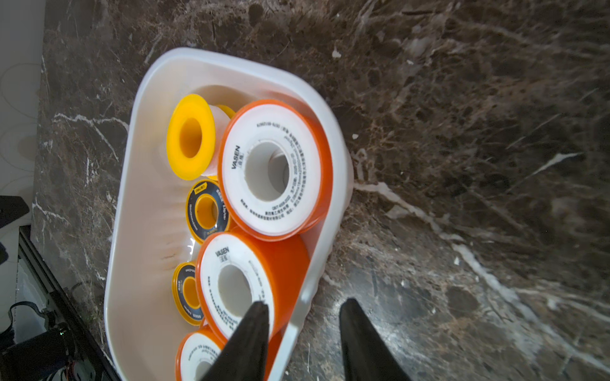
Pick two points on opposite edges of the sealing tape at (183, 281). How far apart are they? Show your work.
True span ≈ 5.5 cm
Edge pixels: (181, 264), (191, 323)
Span in the image = √((191 - 181)² + (323 - 264)²) = 60 px
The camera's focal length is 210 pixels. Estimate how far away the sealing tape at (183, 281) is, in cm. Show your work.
Distance from the camera = focal length × true span / span in the image = 210 × 5.5 / 60 = 19.2 cm
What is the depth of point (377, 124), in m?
0.143
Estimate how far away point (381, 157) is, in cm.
14.2
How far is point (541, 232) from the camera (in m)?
0.110
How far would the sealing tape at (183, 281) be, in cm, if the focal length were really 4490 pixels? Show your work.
Distance from the camera = focal length × true span / span in the image = 4490 × 5.5 / 60 = 411.6 cm
